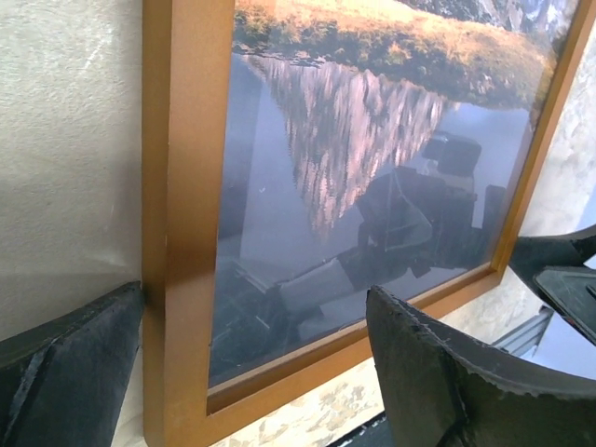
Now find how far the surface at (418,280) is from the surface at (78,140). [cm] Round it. 24 cm
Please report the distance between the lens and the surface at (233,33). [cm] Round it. 13 cm
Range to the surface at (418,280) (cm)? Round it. 29 cm
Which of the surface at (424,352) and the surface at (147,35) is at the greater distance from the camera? The surface at (147,35)
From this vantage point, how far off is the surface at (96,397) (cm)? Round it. 10 cm
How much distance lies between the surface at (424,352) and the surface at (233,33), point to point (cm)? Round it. 11 cm
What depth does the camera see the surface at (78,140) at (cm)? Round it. 11 cm
